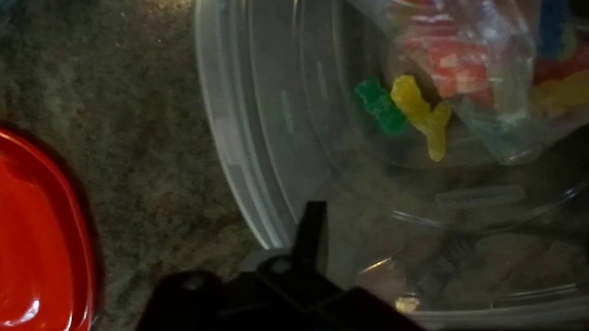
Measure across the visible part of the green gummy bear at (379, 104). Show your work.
Actual size ≈ 3.1 cm
Edges: (364, 80), (399, 135)
Size in pixels = √((399 − 364)² + (135 − 80)²) = 65 px
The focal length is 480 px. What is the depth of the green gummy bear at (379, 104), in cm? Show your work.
Distance = focal length × actual size ÷ size in pixels = 480 × 3.1 ÷ 65 = 22.9 cm
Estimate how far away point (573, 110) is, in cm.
19.0
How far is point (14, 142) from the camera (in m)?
0.229
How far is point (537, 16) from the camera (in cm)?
15.7
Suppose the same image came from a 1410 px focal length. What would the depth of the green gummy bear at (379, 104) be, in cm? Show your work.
Distance = focal length × actual size ÷ size in pixels = 1410 × 3.1 ÷ 65 = 67.2 cm
